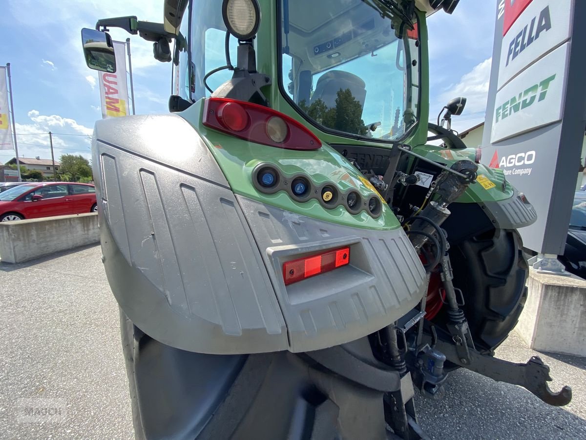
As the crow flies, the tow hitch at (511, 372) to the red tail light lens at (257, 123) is 156.3 cm.
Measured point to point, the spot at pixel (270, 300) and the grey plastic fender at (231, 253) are 14.6 cm apart.
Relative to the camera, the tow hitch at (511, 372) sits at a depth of 145.9 cm.
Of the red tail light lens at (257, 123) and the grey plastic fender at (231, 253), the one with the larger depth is the red tail light lens.
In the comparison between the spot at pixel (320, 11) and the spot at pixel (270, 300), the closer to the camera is the spot at pixel (270, 300).
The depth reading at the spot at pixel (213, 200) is 80.7 cm.
